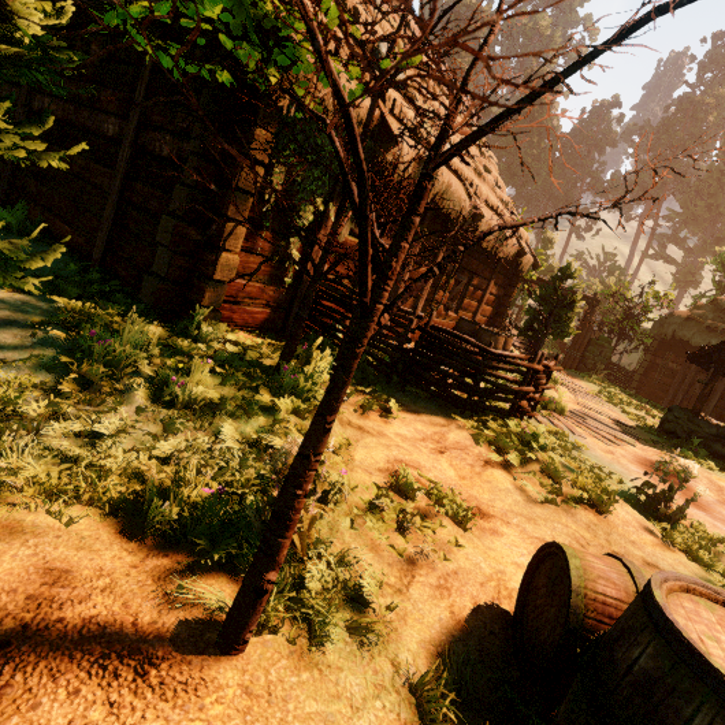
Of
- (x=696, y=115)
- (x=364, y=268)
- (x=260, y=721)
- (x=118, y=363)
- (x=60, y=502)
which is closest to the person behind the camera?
(x=364, y=268)

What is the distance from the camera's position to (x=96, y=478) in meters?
2.81

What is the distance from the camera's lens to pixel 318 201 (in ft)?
20.6

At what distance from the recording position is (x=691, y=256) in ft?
172

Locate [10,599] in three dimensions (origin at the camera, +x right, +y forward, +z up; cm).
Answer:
(-132, 178, -88)

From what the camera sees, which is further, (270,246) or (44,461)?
(270,246)

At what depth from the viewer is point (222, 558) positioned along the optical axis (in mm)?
2446

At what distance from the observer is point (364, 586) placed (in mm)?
2514

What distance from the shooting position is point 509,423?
5.69 meters

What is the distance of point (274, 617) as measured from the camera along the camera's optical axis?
214 centimetres

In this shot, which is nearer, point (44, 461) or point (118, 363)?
point (44, 461)

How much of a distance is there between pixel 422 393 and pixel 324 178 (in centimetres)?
336

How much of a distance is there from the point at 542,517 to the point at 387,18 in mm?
9771

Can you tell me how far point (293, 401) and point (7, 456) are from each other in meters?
2.16

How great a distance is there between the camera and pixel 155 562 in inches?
91.5

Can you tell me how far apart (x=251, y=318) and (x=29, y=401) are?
3489 mm

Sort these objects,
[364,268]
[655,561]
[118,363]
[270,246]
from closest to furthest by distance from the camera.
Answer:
[364,268] → [118,363] → [655,561] → [270,246]

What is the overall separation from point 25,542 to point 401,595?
6.12ft

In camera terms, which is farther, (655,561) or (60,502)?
(655,561)

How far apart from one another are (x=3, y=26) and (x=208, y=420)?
2.77m

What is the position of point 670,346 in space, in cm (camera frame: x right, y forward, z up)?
(1470, 2011, 79)

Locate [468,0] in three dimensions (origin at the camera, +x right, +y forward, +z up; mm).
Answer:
(14315, 55202, 48743)

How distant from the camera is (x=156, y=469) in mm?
3145
